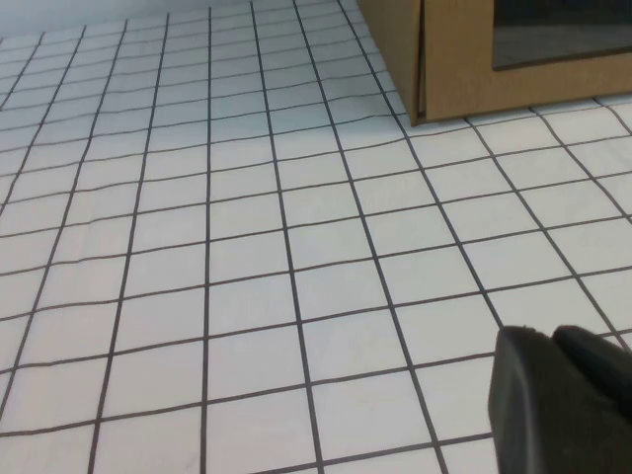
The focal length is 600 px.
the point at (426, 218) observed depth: 0.346 m
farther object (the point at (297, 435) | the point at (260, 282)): the point at (260, 282)
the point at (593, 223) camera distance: 0.326 m
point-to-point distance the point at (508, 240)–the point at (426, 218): 0.047 m
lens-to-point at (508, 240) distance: 0.324 m
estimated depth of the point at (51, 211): 0.394 m
